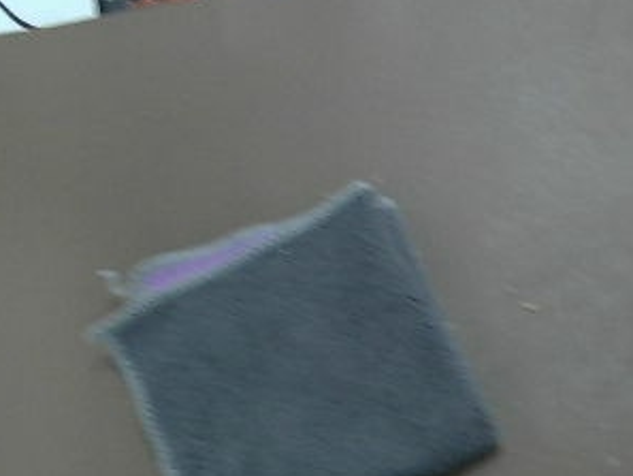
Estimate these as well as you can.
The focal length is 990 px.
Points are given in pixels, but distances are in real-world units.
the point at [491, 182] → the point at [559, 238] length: 1.5 inches
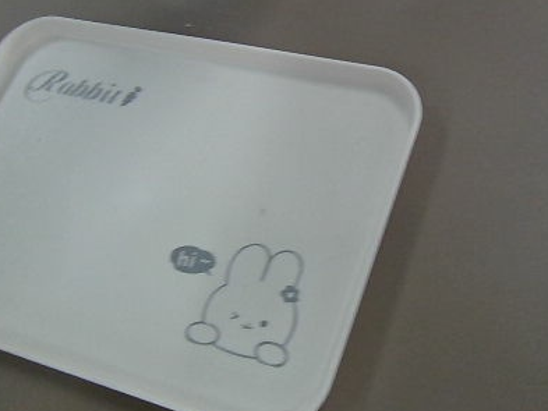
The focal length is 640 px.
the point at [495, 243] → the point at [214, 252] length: 6.2 inches
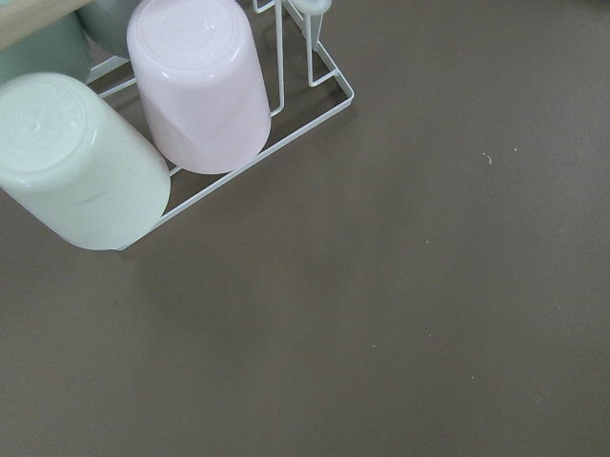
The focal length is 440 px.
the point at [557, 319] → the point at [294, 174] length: 9.8 inches
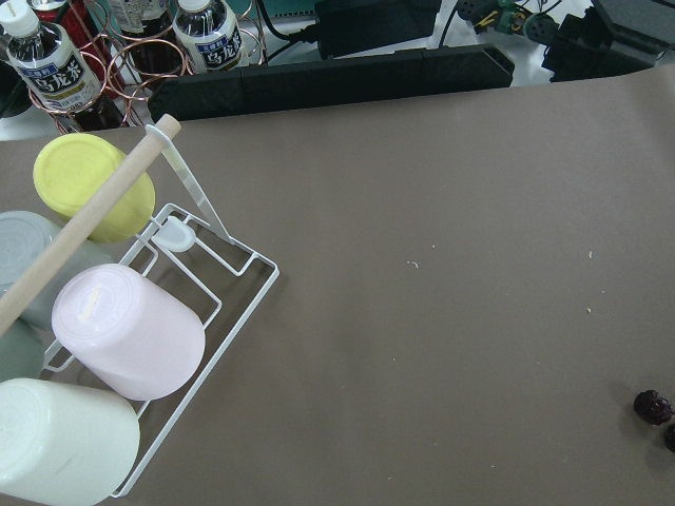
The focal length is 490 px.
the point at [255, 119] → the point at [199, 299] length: 8.1 inches
